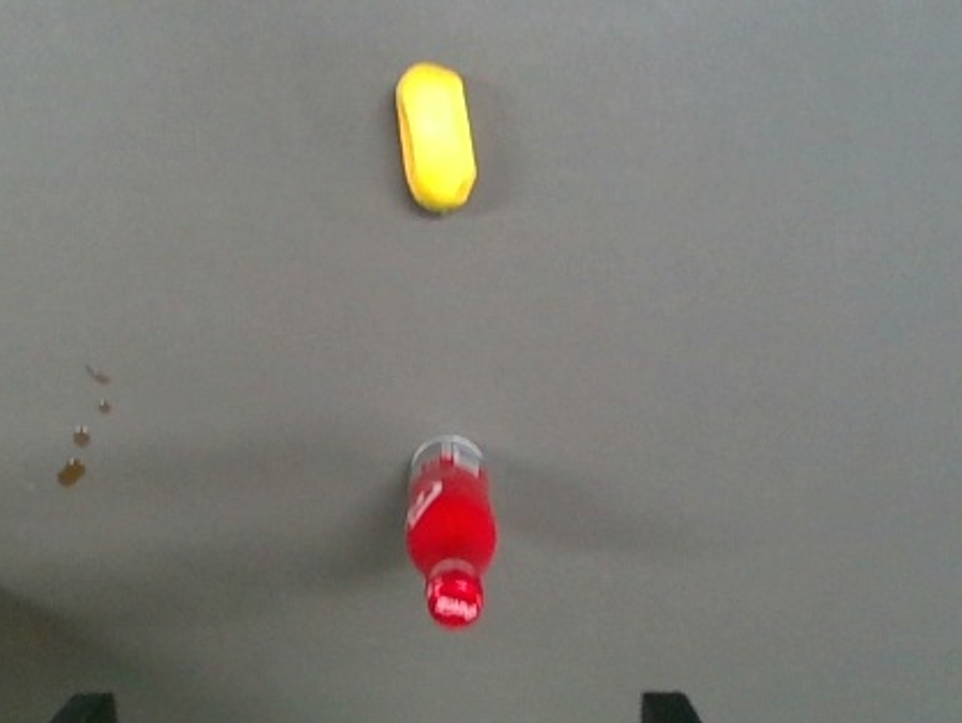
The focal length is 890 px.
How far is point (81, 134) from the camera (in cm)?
54.9
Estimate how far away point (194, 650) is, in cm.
64.8
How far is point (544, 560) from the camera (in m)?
0.631
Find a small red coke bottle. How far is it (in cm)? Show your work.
Location: (452, 521)
Edges: (406, 531), (495, 531)
Size in pixels = 495 − 406 = 89 px
Physical size ≈ 5.0 cm
Depth = focal length × physical size ÷ size in pixels = 890 × 5.0 ÷ 89 = 50.0 cm
